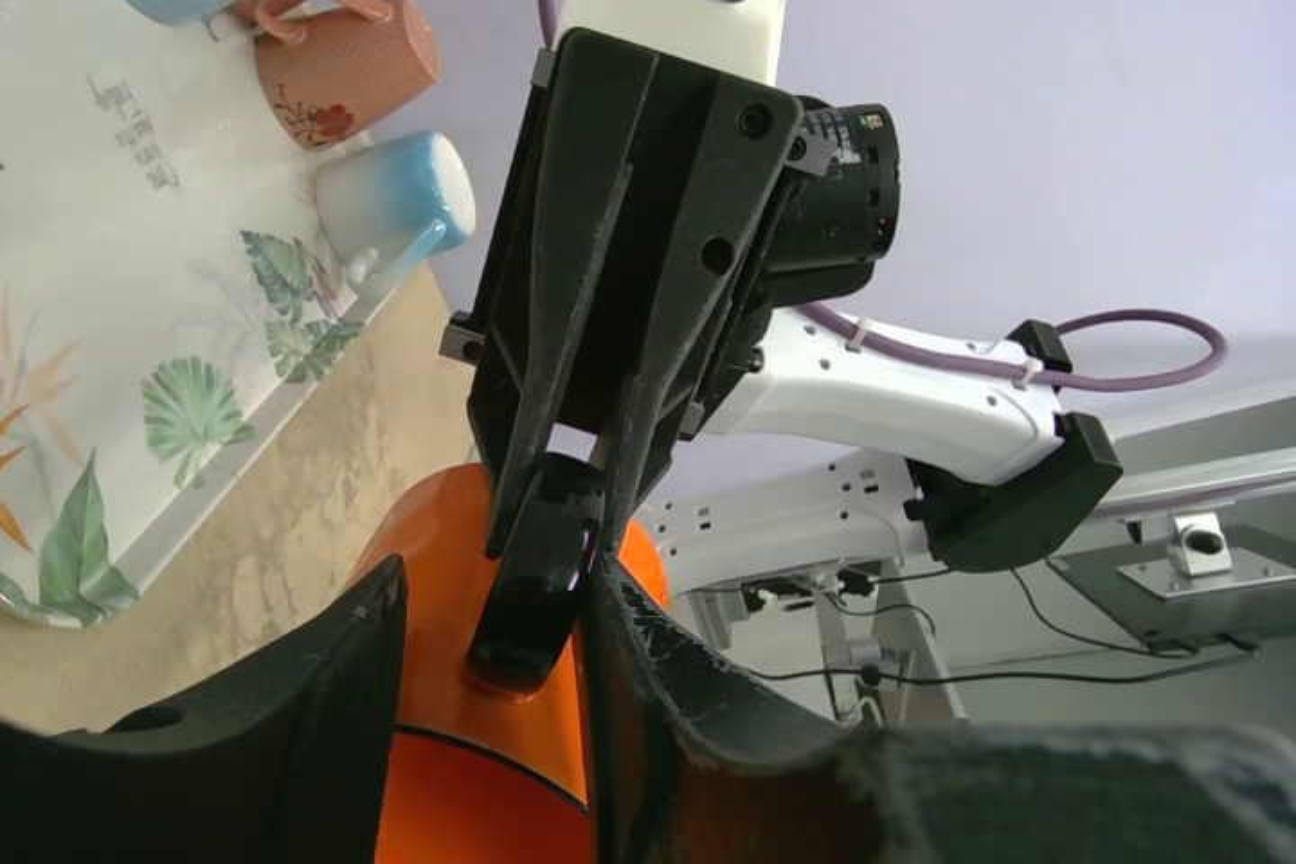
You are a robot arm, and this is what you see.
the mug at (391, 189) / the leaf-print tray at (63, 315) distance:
25.0 cm
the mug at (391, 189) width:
11.0 cm
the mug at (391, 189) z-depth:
52.6 cm
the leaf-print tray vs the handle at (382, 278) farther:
the handle
